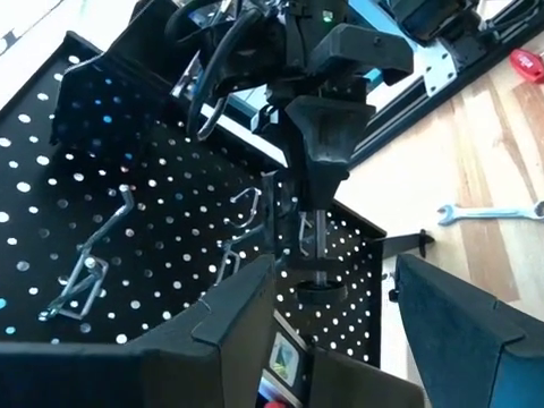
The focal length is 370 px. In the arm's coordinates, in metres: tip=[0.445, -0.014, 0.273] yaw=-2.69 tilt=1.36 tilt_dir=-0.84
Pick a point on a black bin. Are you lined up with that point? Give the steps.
Black bin: pixel (316, 363)
Spot straight below the gripper: right of the image
Offset right in the image ≈ -0.126 m
Offset up in the image ≈ 0.051 m
Image right, in the arm's axes = (cos(yaw), sin(yaw)) = (cos(-2.69), sin(-2.69)) = (-0.900, -0.436)
Image up, in the arm's axes = (-sin(yaw), cos(yaw)) = (0.436, -0.900)
Move = offset right × image right + offset up × image up = -0.126 × (-0.900, -0.436) + 0.051 × (0.436, -0.900) = (0.136, 0.009) m
Target = tip + move = (0.445, -0.014) + (0.136, 0.009) = (0.581, -0.005) m
Distance to move = √(0.136² + 0.009²) = 0.136 m
Lined up (within 0.02 m)? 0.136 ≥ 0.02, so no
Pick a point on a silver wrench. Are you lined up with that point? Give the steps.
Silver wrench: pixel (499, 212)
Spot straight below the gripper: right of the image
Offset right in the image ≈ -0.014 m
Offset up in the image ≈ 0.223 m
Image right, in the arm's axes = (cos(yaw), sin(yaw)) = (cos(-2.69), sin(-2.69)) = (-0.900, -0.436)
Image up, in the arm's axes = (-sin(yaw), cos(yaw)) = (0.436, -0.900)
Move = offset right × image right + offset up × image up = -0.014 × (-0.900, -0.436) + 0.223 × (0.436, -0.900) = (0.110, -0.195) m
Target = tip + move = (0.445, -0.014) + (0.110, -0.195) = (0.555, -0.209) m
Distance to move = √(0.110² + (-0.195)²) = 0.224 m
Lined up (within 0.02 m)? 0.224 ≥ 0.02, so no
